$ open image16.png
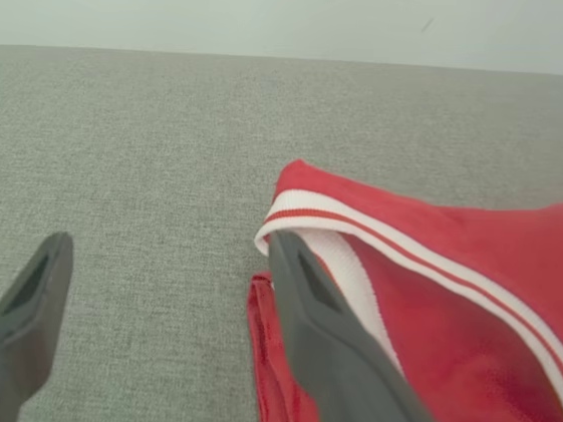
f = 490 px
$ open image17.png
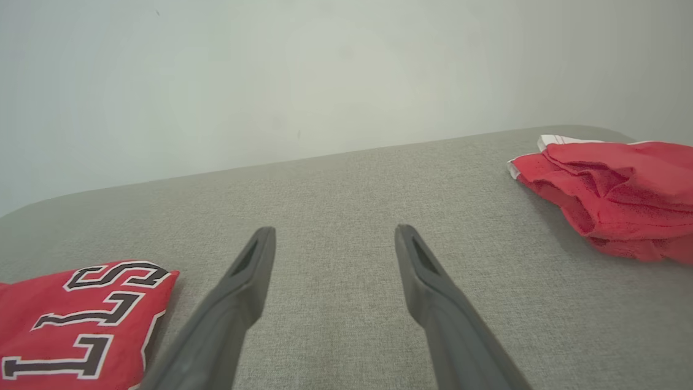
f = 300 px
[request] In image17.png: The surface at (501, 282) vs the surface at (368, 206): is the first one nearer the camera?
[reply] yes
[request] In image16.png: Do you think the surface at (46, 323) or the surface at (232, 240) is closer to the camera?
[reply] surface at (46, 323)
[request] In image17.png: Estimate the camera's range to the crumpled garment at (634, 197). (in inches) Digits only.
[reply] 7.3
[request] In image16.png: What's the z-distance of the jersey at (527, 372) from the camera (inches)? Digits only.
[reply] 6.2
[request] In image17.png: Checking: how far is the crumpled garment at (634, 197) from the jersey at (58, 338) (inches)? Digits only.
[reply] 14.7
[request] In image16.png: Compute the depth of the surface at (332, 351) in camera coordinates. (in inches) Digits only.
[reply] 3.3
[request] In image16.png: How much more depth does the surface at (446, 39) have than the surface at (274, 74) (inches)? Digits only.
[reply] 9.9
